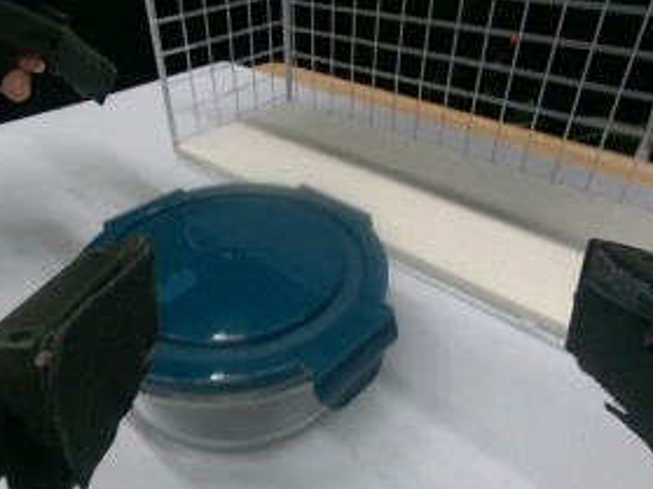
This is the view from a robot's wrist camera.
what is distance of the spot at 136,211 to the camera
26.7 cm.
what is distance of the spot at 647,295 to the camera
8.1 cm.
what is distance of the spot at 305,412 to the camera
22.3 cm.
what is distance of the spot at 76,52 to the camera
28.2 cm.
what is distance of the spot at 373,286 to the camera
22.5 cm.
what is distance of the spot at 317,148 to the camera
46.1 cm.
